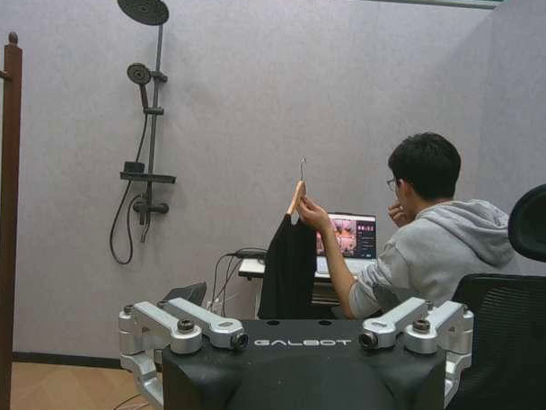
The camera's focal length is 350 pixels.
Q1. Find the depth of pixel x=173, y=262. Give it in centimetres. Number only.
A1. 198.4

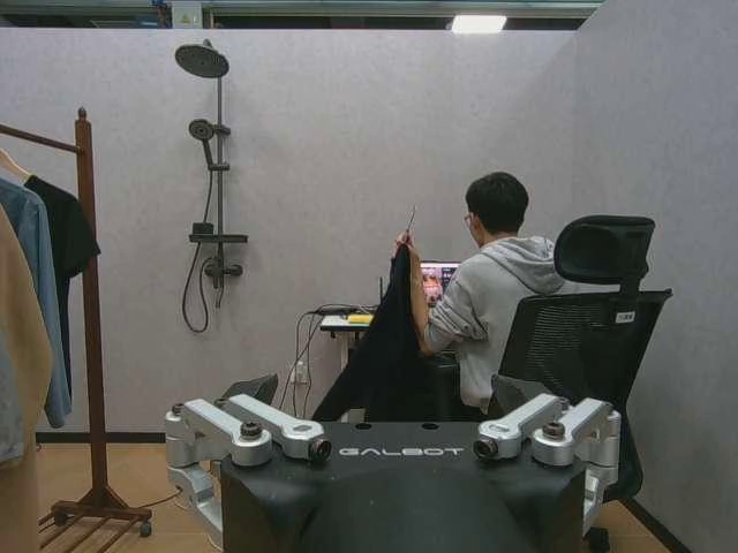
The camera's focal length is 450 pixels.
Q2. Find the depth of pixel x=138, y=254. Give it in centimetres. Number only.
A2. 236.5

